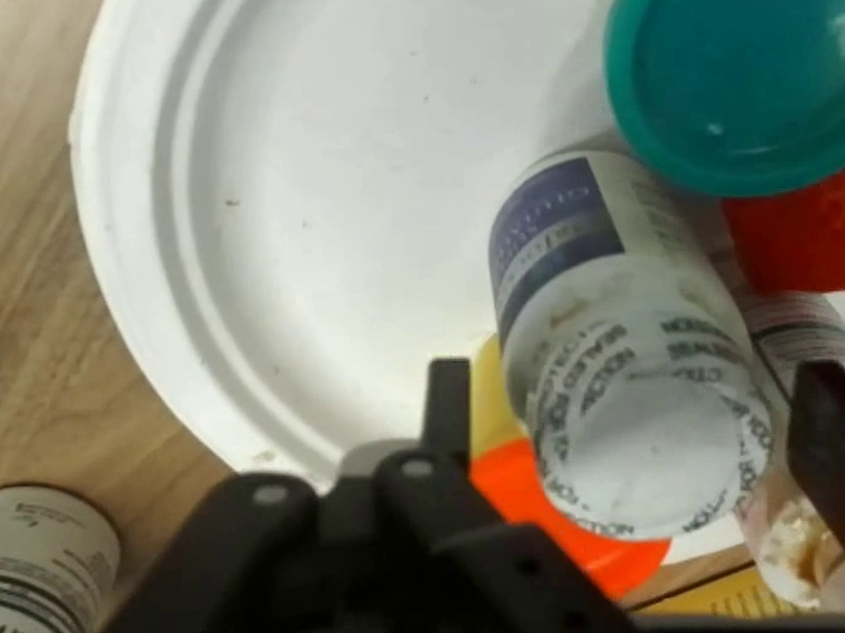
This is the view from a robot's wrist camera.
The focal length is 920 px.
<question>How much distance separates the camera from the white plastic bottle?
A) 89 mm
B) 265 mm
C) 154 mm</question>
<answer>C) 154 mm</answer>
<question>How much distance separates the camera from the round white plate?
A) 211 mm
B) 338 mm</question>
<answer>A) 211 mm</answer>
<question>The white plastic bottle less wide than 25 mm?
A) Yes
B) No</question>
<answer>B) No</answer>
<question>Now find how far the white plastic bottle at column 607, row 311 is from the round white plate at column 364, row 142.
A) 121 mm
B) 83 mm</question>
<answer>B) 83 mm</answer>
